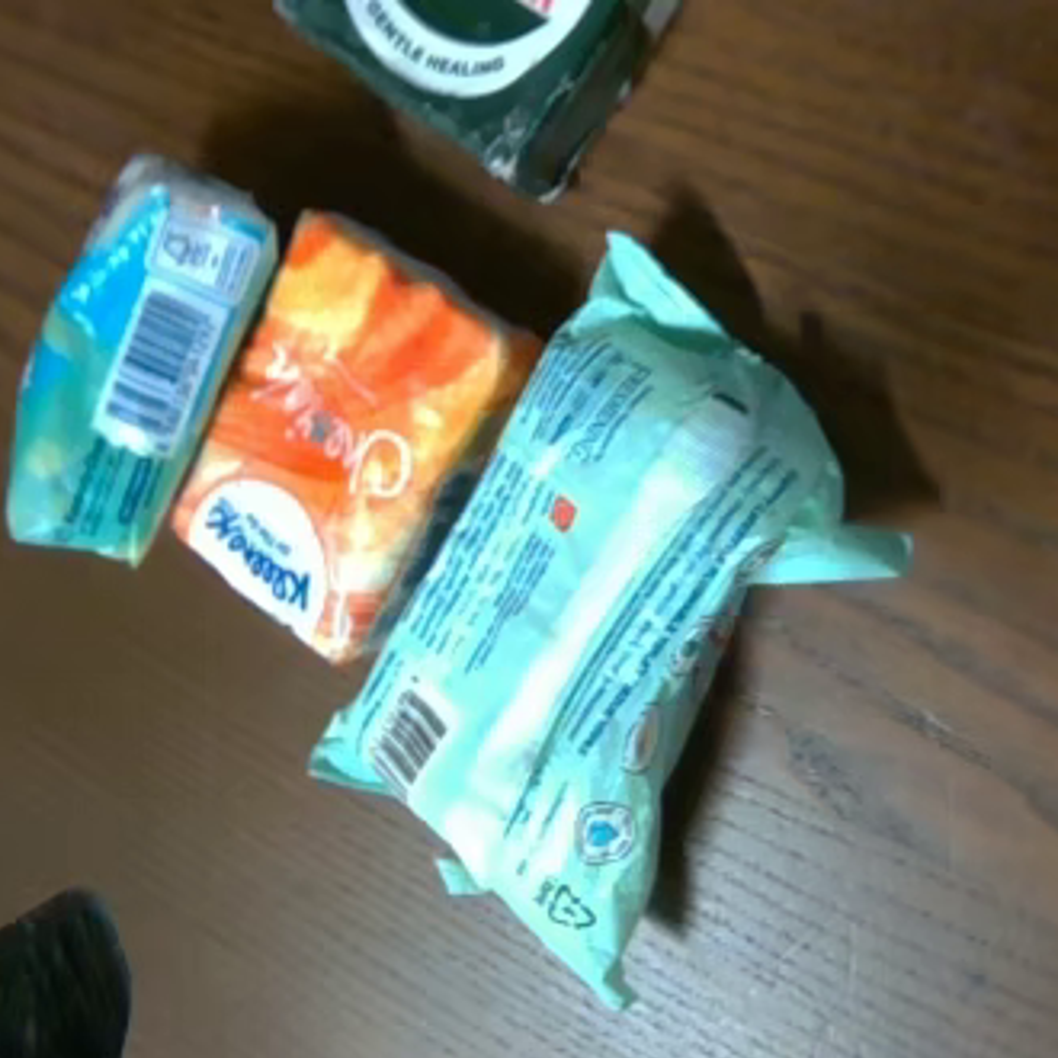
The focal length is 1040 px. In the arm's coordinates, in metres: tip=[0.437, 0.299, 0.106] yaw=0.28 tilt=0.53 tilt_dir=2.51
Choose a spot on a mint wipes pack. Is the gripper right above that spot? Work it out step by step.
Mint wipes pack: pixel (655, 501)
Where the gripper would land: (819, 747)
Offset right in the image ≈ -0.022 m
Offset up in the image ≈ 0.045 m
Image right, in the arm's axes = (cos(yaw), sin(yaw)) = (cos(0.28), sin(0.28)) = (0.961, 0.276)
Image up, in the arm's axes = (-sin(yaw), cos(yaw)) = (-0.276, 0.961)
Move = offset right · image right + offset up · image up = -0.022 · (0.961, 0.276) + 0.045 · (-0.276, 0.961) = (-0.034, 0.037) m
Target = tip + move = (0.437, 0.299) + (-0.034, 0.037) = (0.403, 0.336) m
Distance to move = √((-0.034)² + 0.037²) = 0.050 m
Lined up (within 0.02 m)? 0.050 ≥ 0.02, so no
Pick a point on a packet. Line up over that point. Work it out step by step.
Packet: pixel (158, 299)
Where the gripper would land: (819, 747)
Offset right in the image ≈ -0.116 m
Offset up in the image ≈ 0.083 m
Image right, in the arm's axes = (cos(yaw), sin(yaw)) = (cos(0.28), sin(0.28)) = (0.961, 0.276)
Image up, in the arm's axes = (-sin(yaw), cos(yaw)) = (-0.276, 0.961)
Move = offset right · image right + offset up · image up = -0.116 · (0.961, 0.276) + 0.083 · (-0.276, 0.961) = (-0.134, 0.048) m
Target = tip + move = (0.437, 0.299) + (-0.134, 0.048) = (0.303, 0.347) m
Distance to move = √((-0.134)² + 0.048²) = 0.142 m
Lined up already (within 0.02 m)? 0.142 ≥ 0.02, so no
